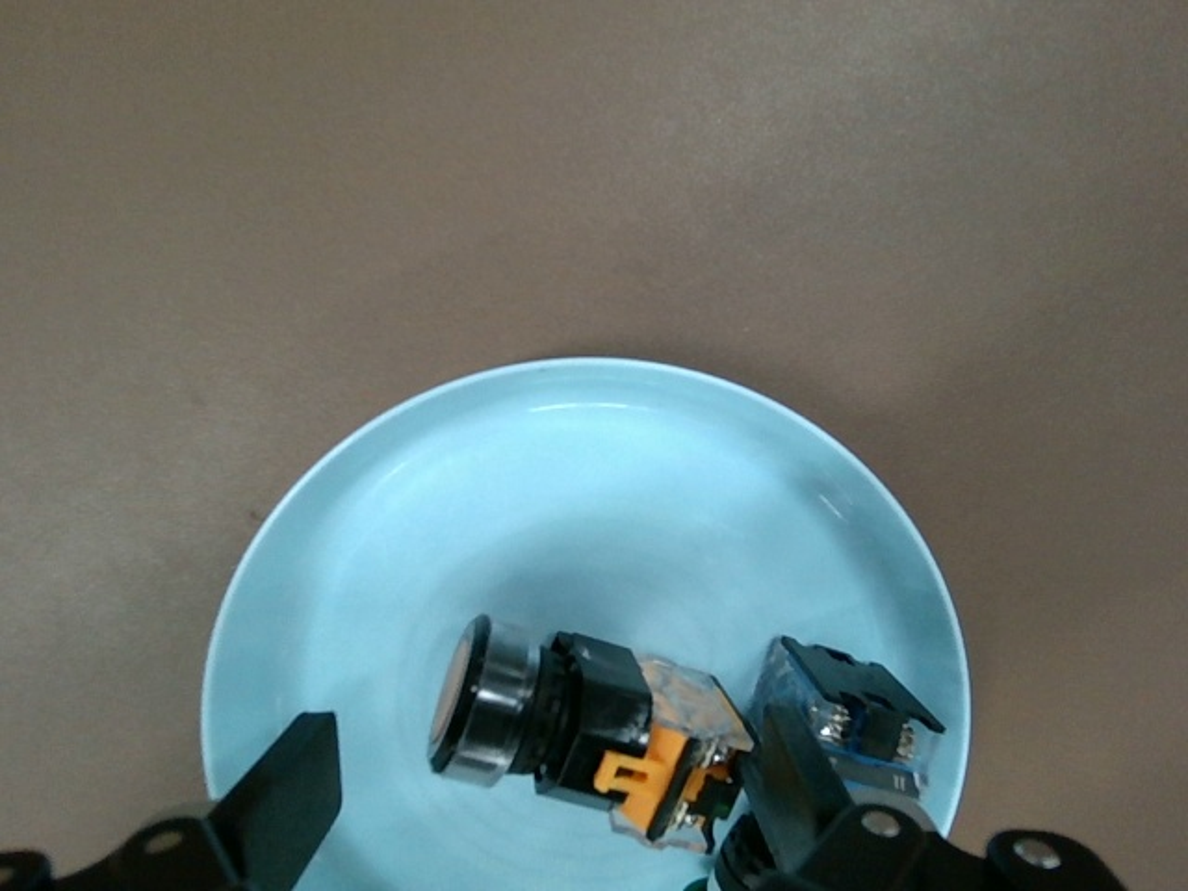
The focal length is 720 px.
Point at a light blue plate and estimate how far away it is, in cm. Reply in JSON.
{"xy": [645, 505], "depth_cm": 18.3}
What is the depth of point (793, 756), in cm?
12.7
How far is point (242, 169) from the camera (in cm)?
17.3
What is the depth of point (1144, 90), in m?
0.174
